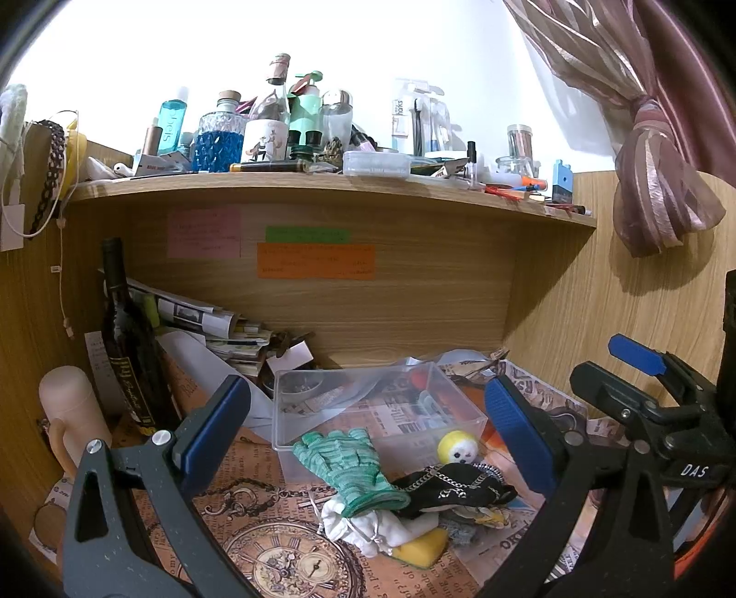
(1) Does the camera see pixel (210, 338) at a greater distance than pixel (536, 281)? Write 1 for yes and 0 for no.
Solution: 0
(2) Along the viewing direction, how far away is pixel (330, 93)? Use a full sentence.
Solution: As far as I can tell, pixel (330, 93) is 31.9 centimeters from the camera.
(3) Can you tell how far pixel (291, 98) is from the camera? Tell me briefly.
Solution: Measured from the camera, pixel (291, 98) is 34.2 centimeters away.
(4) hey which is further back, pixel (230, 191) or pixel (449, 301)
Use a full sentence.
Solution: Of pixel (230, 191) and pixel (449, 301), the more distant from the viewpoint is pixel (449, 301).
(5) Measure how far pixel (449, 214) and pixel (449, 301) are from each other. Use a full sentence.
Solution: Pixel (449, 301) lies at a distance from pixel (449, 214) of about 17.5 centimeters.
